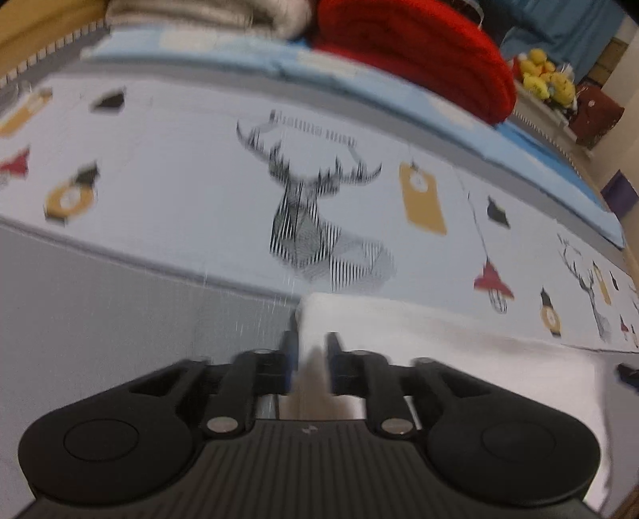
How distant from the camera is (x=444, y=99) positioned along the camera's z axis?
61.4cm

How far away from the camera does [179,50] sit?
0.406 meters

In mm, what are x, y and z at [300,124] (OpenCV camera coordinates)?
(-16, -192, 369)

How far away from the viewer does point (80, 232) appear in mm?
202

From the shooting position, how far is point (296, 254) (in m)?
0.257

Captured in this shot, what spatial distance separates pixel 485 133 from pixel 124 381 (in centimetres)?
78.9

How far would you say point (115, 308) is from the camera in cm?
18.5

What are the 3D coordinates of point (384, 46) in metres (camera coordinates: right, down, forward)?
(0.166, -0.507, 0.531)

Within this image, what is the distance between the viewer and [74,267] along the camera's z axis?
0.614 ft

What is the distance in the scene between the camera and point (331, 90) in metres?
0.465

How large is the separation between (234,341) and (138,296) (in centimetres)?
8.1

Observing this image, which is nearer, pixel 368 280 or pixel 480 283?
pixel 368 280

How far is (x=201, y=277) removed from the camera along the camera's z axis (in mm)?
220

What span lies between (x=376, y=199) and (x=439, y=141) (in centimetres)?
27.7

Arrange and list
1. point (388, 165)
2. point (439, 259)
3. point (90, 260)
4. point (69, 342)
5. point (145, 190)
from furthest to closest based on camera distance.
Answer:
point (388, 165)
point (439, 259)
point (145, 190)
point (90, 260)
point (69, 342)

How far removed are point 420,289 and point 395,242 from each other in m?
0.056

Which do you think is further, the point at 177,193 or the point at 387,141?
the point at 387,141

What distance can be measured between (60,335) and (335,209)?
0.277 meters

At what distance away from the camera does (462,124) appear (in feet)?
1.796

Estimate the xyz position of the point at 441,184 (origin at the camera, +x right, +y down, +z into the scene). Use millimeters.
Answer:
(191, -122, 398)

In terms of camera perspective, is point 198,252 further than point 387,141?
No

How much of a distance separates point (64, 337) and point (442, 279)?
13.89 inches

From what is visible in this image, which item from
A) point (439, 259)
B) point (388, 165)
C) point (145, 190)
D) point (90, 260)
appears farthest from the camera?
point (388, 165)
